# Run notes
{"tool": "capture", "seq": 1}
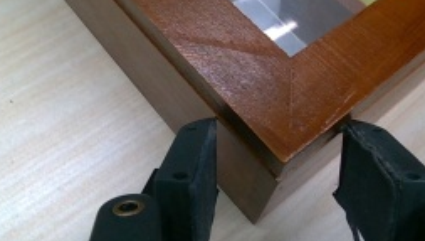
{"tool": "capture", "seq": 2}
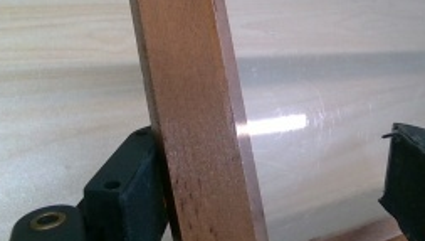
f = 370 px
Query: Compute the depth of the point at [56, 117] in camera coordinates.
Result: 15.2 centimeters
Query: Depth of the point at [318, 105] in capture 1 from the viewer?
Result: 8.5 centimeters
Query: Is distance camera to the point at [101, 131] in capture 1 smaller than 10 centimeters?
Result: no
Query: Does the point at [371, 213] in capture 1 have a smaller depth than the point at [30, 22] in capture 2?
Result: yes
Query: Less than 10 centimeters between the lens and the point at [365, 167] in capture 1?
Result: yes
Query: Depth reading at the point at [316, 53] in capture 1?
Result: 9.1 centimeters
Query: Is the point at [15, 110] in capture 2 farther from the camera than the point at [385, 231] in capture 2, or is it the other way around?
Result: the point at [15, 110] in capture 2
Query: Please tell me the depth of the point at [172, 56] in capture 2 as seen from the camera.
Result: 8.4 centimeters
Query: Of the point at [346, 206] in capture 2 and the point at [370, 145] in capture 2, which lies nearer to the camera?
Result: the point at [346, 206] in capture 2
